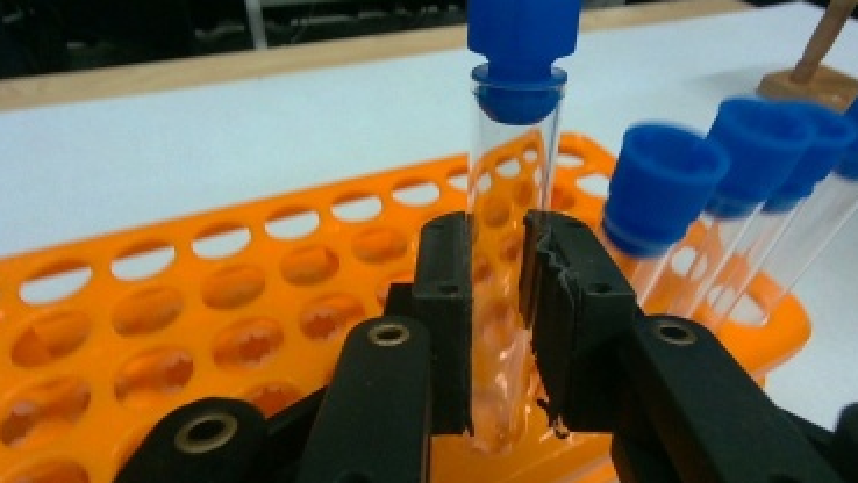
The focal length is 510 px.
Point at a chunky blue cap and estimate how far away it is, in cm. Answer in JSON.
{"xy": [649, 182], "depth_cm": 7.5}
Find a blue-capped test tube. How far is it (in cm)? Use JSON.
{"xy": [763, 133], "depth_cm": 9.1}
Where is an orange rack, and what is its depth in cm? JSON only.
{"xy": [126, 323], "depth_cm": 13.8}
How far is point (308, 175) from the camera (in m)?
0.270
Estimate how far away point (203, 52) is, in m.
1.766
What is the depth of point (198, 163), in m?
0.271
